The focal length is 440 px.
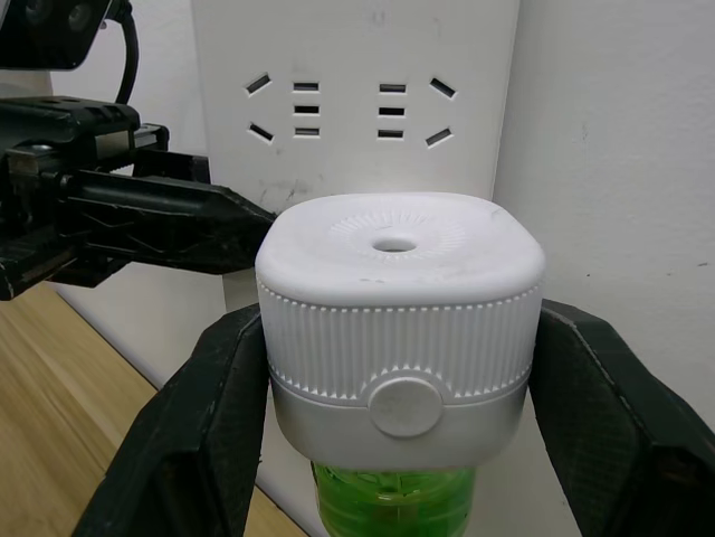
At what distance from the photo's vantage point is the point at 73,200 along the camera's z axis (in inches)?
4.76

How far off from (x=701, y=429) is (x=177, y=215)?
121 millimetres

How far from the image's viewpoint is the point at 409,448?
78mm

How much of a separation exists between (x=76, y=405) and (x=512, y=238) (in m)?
0.387

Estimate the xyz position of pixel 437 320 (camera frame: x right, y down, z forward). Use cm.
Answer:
(1.3, 0.8, 7.1)

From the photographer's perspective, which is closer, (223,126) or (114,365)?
(223,126)

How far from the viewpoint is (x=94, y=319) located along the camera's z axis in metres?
0.455

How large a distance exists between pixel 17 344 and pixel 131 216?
0.384 m

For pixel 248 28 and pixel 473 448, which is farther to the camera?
pixel 248 28

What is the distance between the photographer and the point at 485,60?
0.106 meters

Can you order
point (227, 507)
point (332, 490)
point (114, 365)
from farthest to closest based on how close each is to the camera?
point (114, 365) → point (332, 490) → point (227, 507)

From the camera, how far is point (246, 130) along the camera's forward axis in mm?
117

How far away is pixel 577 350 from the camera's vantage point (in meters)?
0.073

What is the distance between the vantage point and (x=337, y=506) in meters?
0.099

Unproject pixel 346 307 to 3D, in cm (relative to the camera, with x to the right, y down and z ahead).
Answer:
(-0.1, 0.6, 7.0)

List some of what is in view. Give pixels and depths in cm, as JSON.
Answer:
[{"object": "mosquito repellent heater", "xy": [401, 308], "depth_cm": 7.0}]

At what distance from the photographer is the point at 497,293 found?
0.233 ft
